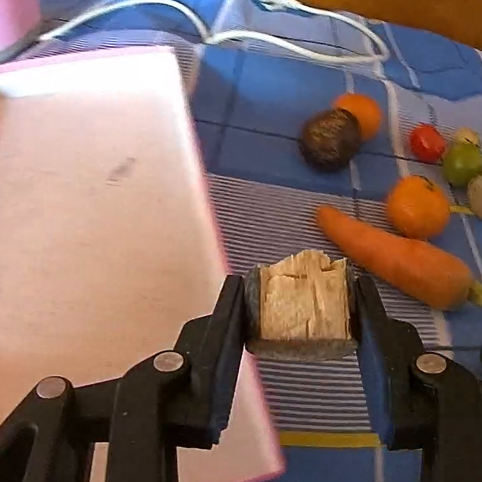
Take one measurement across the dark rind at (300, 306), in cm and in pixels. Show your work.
Physical span ≈ 2.9 cm
Endpoints: (248, 308), (353, 304)
Apparent span = √((353 - 248)² + (308 - 304)²) = 105 px
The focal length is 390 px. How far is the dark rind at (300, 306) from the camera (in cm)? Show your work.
Depth = focal length × physical span / apparent span = 390 × 2.9 / 105 = 10.8 cm
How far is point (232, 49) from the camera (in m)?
0.321
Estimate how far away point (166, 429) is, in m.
0.061
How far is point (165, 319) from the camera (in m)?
0.165
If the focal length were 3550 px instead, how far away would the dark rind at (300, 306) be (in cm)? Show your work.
Depth = focal length × physical span / apparent span = 3550 × 2.9 / 105 = 98.0 cm
